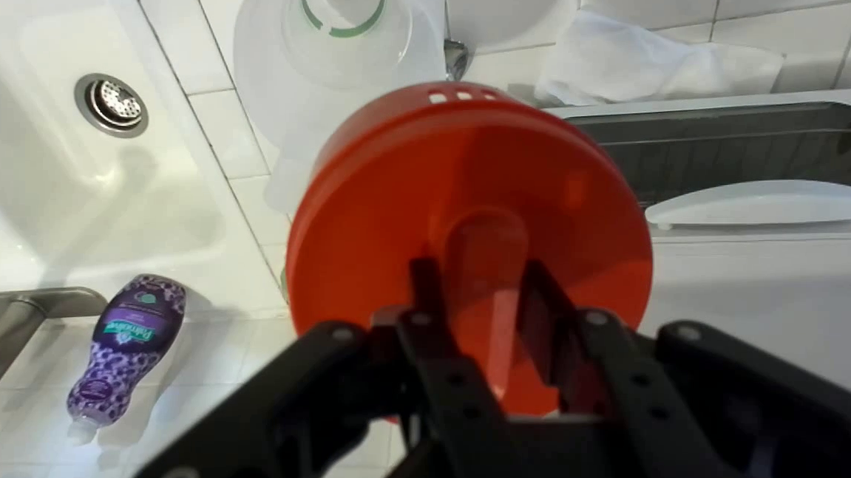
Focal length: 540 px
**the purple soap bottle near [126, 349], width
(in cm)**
8.5

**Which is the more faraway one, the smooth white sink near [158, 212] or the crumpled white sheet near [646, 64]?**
smooth white sink

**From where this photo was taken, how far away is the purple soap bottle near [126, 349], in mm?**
698

